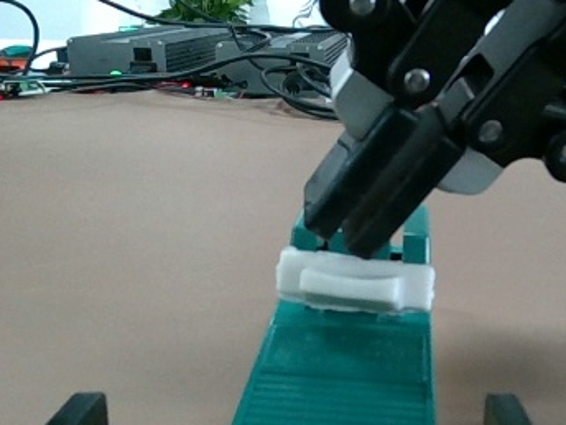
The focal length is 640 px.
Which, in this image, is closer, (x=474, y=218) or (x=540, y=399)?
(x=540, y=399)

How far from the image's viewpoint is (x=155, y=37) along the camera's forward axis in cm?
75.7

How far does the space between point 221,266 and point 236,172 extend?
144 millimetres

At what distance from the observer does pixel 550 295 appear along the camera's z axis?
0.246m

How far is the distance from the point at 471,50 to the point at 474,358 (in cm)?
11.1

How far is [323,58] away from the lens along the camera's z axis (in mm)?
706

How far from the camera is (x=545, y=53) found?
0.128 m

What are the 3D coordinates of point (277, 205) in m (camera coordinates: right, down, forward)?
(-0.002, -0.004, 0.355)

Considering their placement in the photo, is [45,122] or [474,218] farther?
[45,122]

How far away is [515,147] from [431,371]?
5.7cm

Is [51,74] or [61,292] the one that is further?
[51,74]

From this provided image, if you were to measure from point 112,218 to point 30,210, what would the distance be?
0.050 meters

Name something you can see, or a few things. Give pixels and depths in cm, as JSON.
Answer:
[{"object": "switch", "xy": [339, 396], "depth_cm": 14.4}, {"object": "small white lever", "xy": [354, 282], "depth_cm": 16.4}]

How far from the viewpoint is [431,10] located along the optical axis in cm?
12.6

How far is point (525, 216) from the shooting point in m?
0.330

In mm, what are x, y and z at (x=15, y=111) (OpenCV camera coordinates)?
(-249, -95, 623)

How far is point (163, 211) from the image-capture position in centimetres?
35.0

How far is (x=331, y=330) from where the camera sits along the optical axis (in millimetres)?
169
